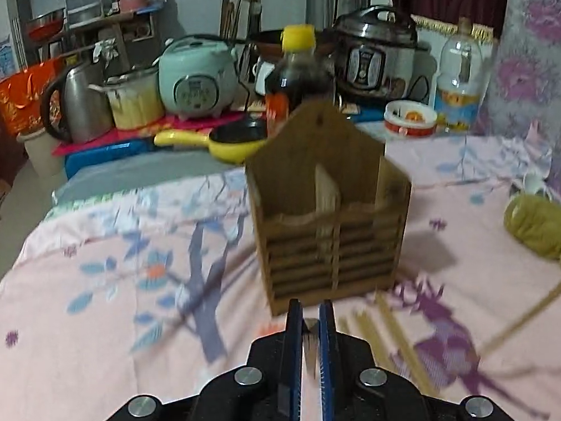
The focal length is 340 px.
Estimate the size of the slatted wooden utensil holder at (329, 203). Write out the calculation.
Actual size ≈ 19.9 cm
Edges: (310, 103), (350, 296)
Apparent size = √((350 − 310)² + (296 − 103)²) = 197 px
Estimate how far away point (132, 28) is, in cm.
155.2
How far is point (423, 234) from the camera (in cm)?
44.7
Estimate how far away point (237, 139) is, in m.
0.65
